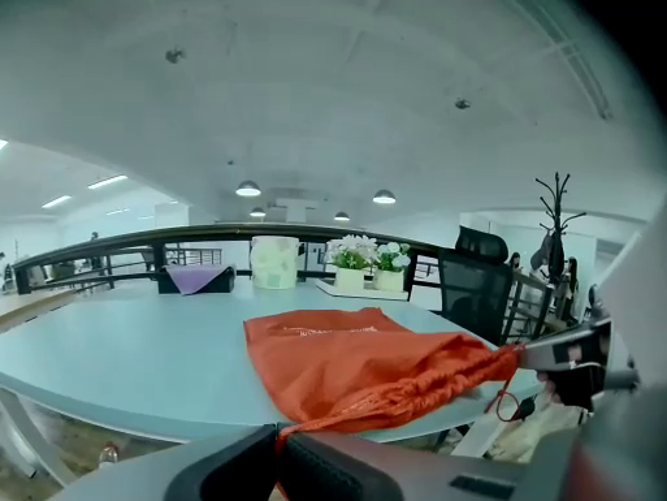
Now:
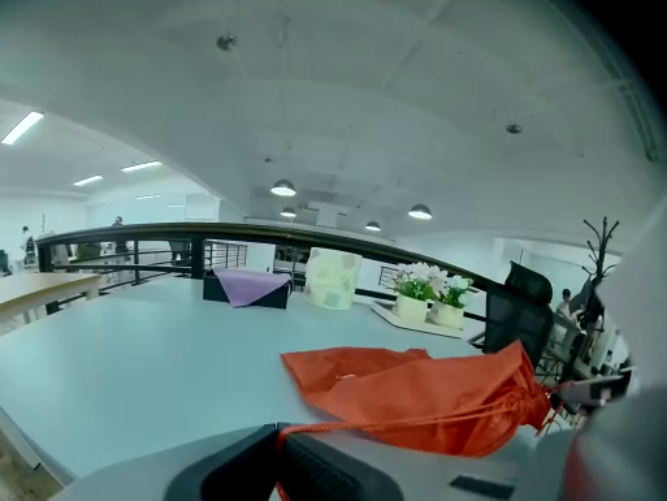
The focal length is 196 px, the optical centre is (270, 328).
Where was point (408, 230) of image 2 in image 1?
[376, 216]
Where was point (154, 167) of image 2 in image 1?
[120, 181]
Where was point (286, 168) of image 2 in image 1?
[249, 169]
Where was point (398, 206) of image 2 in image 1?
[363, 194]
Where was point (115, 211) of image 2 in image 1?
[86, 229]
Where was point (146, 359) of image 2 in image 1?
[102, 331]
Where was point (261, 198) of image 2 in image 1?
[229, 201]
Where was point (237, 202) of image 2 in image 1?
[205, 207]
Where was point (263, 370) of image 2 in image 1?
[186, 328]
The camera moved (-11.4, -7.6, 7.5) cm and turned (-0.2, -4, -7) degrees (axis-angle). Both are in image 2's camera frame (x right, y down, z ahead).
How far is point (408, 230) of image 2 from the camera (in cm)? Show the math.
Same point in image 1: (376, 216)
Lens distortion: too large to triangulate
Estimated depth ≈ 467.9 cm
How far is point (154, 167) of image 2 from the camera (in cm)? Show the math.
Same point in image 1: (120, 181)
Lens distortion: too large to triangulate
Estimated depth ≈ 334.7 cm
